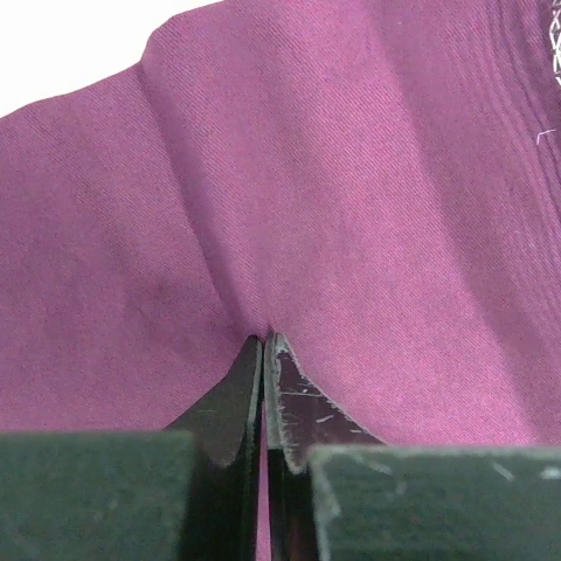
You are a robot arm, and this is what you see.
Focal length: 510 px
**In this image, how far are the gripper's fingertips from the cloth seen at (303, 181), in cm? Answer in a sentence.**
The cloth is 4.8 cm away.

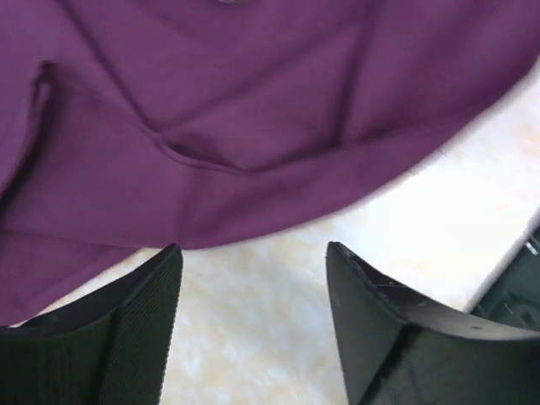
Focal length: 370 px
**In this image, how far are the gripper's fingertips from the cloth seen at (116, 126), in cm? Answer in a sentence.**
The cloth is 24.3 cm away.

